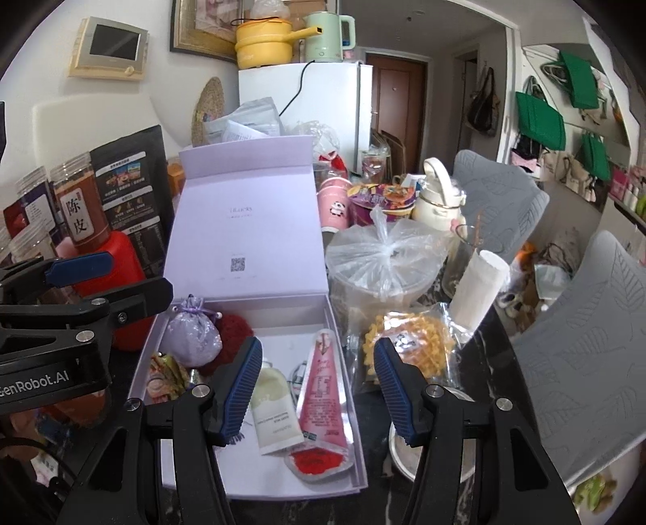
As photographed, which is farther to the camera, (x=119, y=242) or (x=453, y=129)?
(x=453, y=129)

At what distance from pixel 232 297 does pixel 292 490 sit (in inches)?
8.94

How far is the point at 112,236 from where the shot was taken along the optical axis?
23.4 centimetres

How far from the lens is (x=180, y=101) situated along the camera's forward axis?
20.87 inches

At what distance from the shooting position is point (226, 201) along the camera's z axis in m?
0.35

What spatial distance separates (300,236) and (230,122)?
0.34 metres

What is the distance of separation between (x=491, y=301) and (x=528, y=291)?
1.58 metres

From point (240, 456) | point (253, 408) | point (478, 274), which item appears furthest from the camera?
point (478, 274)

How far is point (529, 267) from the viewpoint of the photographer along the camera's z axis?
1322mm

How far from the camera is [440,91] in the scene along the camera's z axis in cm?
227.1

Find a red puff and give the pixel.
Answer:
[234, 335]

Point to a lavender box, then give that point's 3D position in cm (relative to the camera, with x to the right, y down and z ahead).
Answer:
(263, 303), at (-6.7, 3.4, 29.9)

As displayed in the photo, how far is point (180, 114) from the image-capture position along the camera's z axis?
548 millimetres

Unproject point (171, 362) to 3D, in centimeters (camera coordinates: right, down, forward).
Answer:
(-13.3, 8.0, 19.0)

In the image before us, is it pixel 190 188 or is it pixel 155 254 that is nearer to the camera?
pixel 155 254

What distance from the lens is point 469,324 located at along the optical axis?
0.28 meters

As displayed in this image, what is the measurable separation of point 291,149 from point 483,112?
78.43 inches

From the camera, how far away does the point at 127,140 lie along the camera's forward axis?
240 mm

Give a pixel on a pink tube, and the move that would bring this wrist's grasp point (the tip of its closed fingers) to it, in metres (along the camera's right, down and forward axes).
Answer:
(323, 399), offset (0.004, 0.080, 0.085)

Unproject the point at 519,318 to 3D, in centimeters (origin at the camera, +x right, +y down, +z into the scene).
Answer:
(132.2, 28.2, 122.2)

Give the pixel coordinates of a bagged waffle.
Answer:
(408, 335)

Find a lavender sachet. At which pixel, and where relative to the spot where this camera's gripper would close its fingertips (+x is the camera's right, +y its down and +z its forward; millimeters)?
[194, 335], offset (-124, 23, 93)

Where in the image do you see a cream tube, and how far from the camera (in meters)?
(274, 411), 0.214 meters
